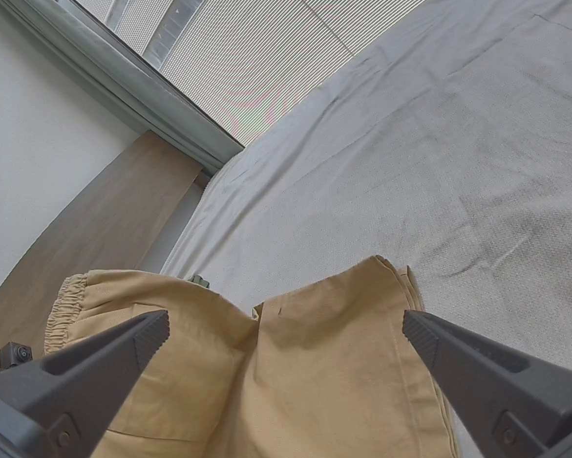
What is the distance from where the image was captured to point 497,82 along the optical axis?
230mm

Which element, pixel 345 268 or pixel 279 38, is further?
pixel 279 38

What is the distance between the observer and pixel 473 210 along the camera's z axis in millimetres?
198

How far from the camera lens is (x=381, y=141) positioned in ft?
1.216

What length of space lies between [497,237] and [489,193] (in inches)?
1.84

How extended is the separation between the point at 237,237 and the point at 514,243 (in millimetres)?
524

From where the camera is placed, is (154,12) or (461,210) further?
(154,12)

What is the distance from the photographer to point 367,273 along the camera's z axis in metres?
0.214

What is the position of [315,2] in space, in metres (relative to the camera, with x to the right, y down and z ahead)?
(0.129, -0.940, 0.802)

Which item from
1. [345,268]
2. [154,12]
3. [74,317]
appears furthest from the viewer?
[154,12]

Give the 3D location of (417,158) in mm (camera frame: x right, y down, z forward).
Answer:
(167, -85, 290)

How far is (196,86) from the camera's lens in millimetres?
1152

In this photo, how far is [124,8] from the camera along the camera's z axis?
0.868m

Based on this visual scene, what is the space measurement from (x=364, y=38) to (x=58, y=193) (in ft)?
4.962

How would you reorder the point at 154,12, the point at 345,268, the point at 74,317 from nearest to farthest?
the point at 74,317
the point at 345,268
the point at 154,12

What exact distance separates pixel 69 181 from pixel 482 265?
1.373 m

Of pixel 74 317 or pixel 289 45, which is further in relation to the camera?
pixel 289 45

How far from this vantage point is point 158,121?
118.0 cm

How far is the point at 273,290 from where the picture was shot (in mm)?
374

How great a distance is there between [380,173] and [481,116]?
0.151m

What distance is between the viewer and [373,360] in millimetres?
198

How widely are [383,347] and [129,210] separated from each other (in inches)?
45.65

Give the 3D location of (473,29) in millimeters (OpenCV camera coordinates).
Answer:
(363, -360, 316)
